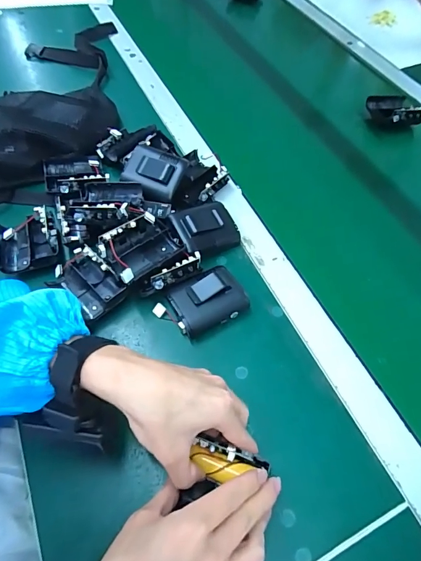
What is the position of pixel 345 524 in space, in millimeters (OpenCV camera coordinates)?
(117, 210, 331)

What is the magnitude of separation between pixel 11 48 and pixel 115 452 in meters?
0.88

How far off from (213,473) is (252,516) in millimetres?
48

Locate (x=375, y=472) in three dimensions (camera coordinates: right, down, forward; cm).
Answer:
(15.3, 17.6, 35.0)

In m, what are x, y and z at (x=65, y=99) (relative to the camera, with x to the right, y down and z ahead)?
(-0.217, -0.273, 0.545)

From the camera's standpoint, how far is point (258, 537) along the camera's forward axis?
0.918 ft

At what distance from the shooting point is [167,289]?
42.8 cm

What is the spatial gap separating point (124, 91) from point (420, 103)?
0.52 metres

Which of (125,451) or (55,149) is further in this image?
(55,149)

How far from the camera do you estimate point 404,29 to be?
78.1cm

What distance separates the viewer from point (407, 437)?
362mm

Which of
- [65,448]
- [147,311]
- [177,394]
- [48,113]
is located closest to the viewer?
[177,394]

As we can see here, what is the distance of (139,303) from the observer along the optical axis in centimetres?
43.0

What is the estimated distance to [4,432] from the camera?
1.417ft

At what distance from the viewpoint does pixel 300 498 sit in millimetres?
341

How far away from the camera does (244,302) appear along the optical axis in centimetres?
42.1

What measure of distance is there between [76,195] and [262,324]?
294mm

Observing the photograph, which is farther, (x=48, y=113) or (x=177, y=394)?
(x=48, y=113)

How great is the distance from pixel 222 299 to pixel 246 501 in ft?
0.62

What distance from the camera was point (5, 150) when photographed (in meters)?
0.50

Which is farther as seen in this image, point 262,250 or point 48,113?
point 48,113

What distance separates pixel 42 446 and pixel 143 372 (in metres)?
0.14

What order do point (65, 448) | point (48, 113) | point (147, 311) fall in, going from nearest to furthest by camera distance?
point (65, 448) < point (147, 311) < point (48, 113)
